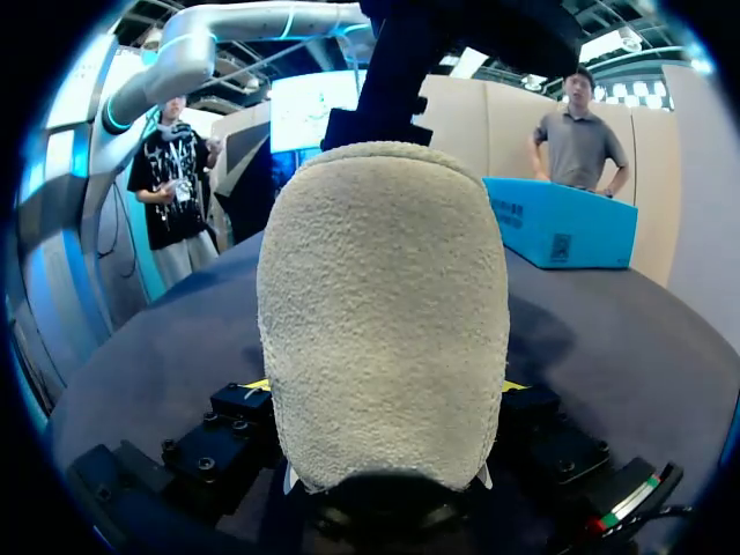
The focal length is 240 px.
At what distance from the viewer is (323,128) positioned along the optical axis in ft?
4.854

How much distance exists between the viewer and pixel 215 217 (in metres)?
2.031

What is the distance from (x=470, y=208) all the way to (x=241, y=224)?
228.8 cm

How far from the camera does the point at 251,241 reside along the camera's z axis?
57.8 cm

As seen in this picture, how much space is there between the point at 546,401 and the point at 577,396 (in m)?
0.108

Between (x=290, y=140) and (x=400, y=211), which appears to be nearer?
(x=400, y=211)

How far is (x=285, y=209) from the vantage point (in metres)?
0.061

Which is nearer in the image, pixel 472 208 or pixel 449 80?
pixel 472 208

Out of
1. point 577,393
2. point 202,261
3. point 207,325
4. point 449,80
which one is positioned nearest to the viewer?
point 577,393

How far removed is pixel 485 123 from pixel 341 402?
221.4 centimetres

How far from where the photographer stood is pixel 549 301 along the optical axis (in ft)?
0.814

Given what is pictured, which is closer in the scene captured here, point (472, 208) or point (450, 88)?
point (472, 208)

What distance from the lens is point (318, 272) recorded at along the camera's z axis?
5.7 cm

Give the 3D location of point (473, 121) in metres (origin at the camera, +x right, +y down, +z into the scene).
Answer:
(0.713, -1.335, 1.588)

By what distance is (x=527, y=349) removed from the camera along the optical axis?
0.580 feet

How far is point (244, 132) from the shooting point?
1.795 meters

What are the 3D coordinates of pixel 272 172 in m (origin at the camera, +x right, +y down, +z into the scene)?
(-0.991, -0.964, 1.784)

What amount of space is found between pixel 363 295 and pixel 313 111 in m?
1.936

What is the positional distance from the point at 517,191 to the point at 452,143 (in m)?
1.635

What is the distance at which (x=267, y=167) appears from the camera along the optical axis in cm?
169.4

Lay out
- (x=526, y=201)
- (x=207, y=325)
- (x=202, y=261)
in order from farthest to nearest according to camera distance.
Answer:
(x=202, y=261), (x=526, y=201), (x=207, y=325)

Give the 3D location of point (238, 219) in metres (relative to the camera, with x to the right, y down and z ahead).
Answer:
(-1.305, -0.574, 1.808)

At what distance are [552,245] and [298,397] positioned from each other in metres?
0.406
